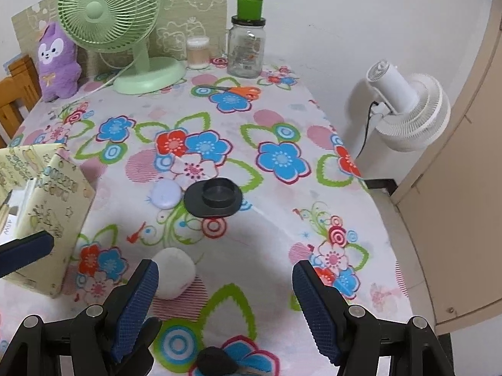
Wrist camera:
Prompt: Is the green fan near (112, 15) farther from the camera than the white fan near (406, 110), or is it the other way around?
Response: The white fan

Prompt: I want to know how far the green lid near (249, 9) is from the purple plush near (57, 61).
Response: 0.450 m

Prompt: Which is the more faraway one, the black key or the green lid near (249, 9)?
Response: The green lid

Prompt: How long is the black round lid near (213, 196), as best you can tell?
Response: 0.073 m

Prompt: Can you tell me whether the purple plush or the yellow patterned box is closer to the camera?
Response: The yellow patterned box

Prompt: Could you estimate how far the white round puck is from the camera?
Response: 0.215 m

